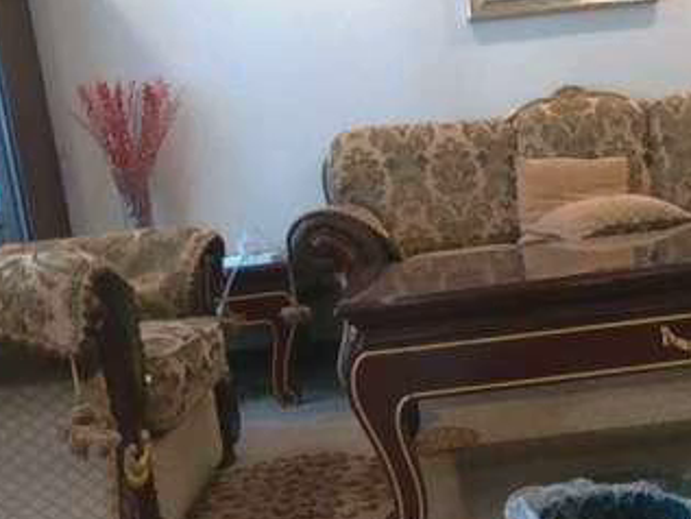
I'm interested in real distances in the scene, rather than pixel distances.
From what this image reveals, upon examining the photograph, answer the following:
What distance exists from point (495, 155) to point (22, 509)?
2.40 m

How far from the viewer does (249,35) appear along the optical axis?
12.351 ft

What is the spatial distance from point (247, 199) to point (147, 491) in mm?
2294

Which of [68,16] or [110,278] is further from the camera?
[68,16]

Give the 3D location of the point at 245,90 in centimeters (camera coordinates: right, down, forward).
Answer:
(-41.4, -70.3, 377.9)

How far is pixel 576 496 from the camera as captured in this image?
1.16m

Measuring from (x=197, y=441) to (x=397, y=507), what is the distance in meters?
0.61

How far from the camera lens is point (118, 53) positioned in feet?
12.47

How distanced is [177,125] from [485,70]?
4.347ft

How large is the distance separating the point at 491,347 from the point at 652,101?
2223 mm

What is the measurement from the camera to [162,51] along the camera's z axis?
3790 mm

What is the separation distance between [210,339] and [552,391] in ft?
3.91

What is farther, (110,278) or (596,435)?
(596,435)

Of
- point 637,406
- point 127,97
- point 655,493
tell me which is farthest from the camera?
point 127,97

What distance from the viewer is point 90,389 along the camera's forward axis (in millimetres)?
1519

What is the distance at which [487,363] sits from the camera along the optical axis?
164.5 centimetres

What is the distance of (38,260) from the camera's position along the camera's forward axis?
1.36 meters

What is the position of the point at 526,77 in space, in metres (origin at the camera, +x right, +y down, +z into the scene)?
(0.776, -0.770, 3.707)

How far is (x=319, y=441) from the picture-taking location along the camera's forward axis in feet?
8.36

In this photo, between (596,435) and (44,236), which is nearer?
(596,435)

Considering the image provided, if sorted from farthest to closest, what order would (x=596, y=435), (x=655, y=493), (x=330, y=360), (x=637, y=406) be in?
(x=330, y=360) > (x=637, y=406) > (x=596, y=435) > (x=655, y=493)

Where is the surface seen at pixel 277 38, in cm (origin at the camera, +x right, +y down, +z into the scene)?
(-27.3, -91.7, 375.8)

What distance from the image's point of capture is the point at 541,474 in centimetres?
200.1
